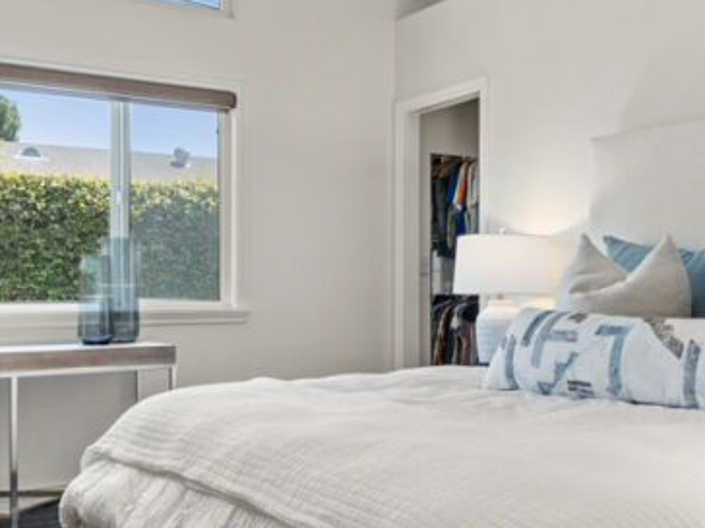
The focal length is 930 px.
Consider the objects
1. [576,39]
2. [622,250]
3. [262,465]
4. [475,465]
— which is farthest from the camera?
[576,39]

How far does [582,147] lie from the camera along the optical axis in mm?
3942

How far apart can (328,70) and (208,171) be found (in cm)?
86

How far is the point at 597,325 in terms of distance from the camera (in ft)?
7.84

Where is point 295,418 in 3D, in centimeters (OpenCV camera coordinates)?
(-12, 34, 202)

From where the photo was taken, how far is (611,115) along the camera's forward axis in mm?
3808

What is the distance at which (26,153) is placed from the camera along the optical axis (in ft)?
14.4

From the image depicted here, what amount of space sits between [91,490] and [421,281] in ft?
9.94

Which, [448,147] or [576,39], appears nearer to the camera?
[576,39]

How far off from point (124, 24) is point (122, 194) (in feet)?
2.65

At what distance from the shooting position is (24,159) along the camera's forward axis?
440 cm

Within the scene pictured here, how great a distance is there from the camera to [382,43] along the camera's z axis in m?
5.24

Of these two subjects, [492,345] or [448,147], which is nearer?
[492,345]

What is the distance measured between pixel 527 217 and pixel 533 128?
0.41 metres

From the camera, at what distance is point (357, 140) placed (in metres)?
5.15

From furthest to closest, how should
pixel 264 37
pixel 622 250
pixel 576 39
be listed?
pixel 264 37
pixel 576 39
pixel 622 250

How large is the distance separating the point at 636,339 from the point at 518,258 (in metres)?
1.67

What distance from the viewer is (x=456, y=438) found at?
1.71 metres

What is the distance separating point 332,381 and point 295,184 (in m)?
2.43

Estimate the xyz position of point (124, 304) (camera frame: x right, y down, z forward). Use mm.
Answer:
(-978, 181, 4180)

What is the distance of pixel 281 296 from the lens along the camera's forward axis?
492cm

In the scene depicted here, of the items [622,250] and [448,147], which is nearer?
[622,250]

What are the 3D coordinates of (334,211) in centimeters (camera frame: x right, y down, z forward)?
(-8, -28, 509)
